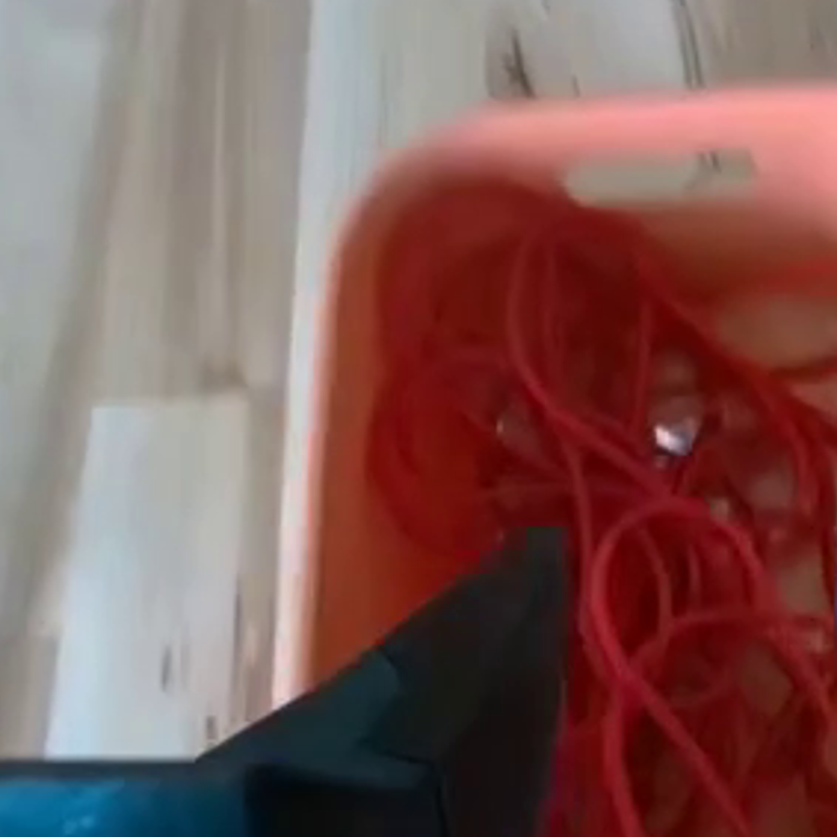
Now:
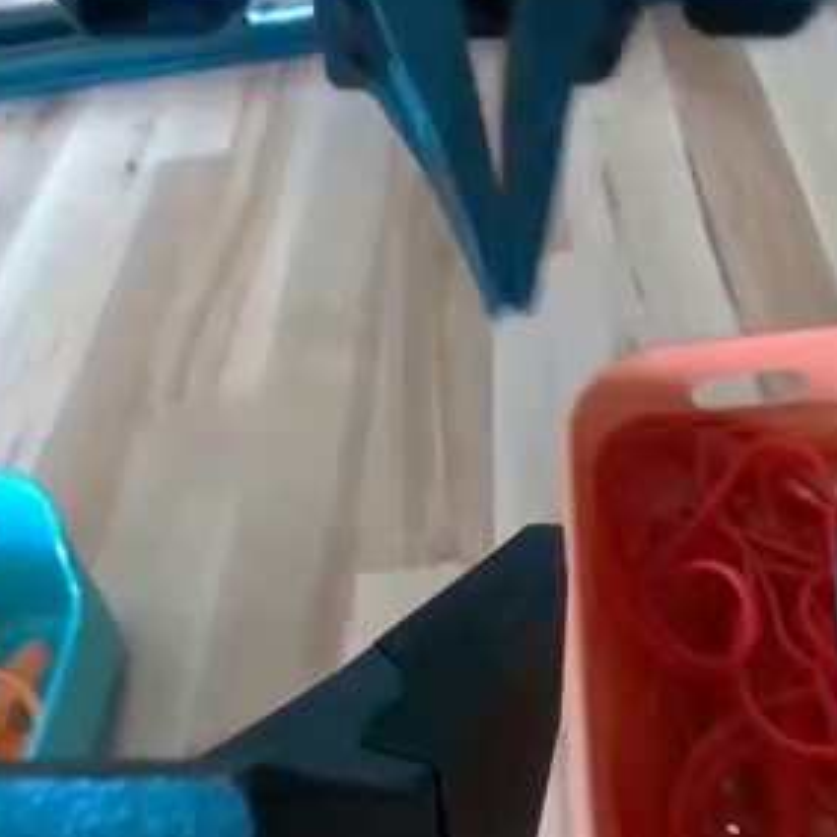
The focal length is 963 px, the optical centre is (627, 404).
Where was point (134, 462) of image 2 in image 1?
out of view
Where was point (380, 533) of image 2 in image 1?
[131, 344]
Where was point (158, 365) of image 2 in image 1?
out of view
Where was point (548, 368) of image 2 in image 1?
[387, 72]
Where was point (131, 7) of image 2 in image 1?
moved
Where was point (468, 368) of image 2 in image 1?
[272, 74]
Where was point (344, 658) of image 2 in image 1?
[74, 533]
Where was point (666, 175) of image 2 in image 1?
out of view
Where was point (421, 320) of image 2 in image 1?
out of view
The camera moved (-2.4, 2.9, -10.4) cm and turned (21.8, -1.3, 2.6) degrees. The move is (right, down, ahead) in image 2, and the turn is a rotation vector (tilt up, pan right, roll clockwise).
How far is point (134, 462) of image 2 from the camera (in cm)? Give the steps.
In image 1: out of view, so can't triangulate
Depth ≈ 33.7 cm
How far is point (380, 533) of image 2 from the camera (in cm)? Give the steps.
In image 1: (131, 344)
Lens distortion: small
With the camera's turn undone = (131, 344) rotated by (-21.8, 1.3, -2.6) degrees = (138, 744)
Disparity in x = 138 - 380 = -242 px
Pixels from centre = 138 - 627 = -489 px
Depth = (focal length * move right - pixels from centre * move ahead) / disparity = (963 * (-2.4) - (-489) * (-10.4)) / (-242) = (-2311.2 - 5085.6) / (-242) = -7396.8 / (-242) = 30.6 cm
